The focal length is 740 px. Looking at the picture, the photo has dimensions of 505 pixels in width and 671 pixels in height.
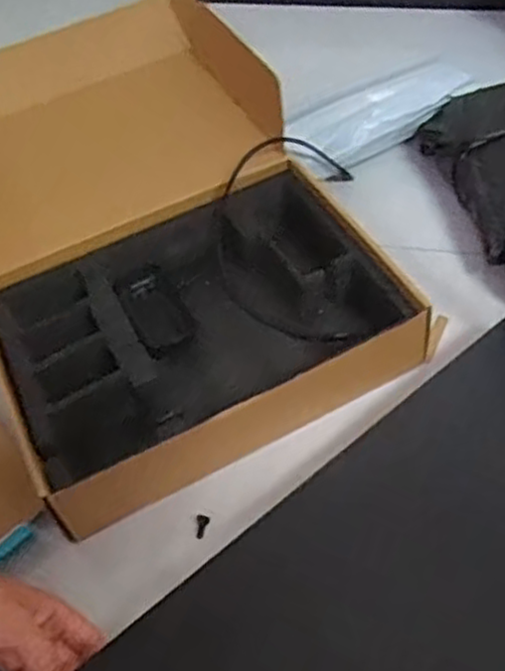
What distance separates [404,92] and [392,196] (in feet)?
0.402

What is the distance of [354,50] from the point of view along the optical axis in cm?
113.5

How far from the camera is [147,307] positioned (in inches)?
29.46

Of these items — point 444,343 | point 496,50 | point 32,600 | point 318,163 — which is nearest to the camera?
point 32,600

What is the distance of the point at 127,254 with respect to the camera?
2.520 ft

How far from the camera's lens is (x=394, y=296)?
673mm

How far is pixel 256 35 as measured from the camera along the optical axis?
1.163 metres

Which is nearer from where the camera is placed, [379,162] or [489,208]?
[489,208]

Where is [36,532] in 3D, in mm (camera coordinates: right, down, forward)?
(-183, 167, 647)

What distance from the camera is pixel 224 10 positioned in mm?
1164

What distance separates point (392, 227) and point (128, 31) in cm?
40.8

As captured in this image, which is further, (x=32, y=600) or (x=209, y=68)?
(x=209, y=68)

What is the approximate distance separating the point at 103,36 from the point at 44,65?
8.2 cm

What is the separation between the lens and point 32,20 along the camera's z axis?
153.4cm

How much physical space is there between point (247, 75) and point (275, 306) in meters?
0.261

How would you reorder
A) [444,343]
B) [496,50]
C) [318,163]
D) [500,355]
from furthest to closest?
[496,50], [318,163], [444,343], [500,355]

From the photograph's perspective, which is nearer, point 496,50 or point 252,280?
point 252,280

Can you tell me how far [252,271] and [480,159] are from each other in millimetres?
279

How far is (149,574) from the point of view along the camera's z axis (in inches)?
24.32

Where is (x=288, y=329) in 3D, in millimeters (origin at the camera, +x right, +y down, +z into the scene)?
(37, -7, 743)

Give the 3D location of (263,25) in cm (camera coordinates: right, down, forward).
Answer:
(1.8, -49.4, 115.2)

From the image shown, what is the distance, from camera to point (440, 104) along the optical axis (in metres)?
0.877

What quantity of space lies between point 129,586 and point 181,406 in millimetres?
159
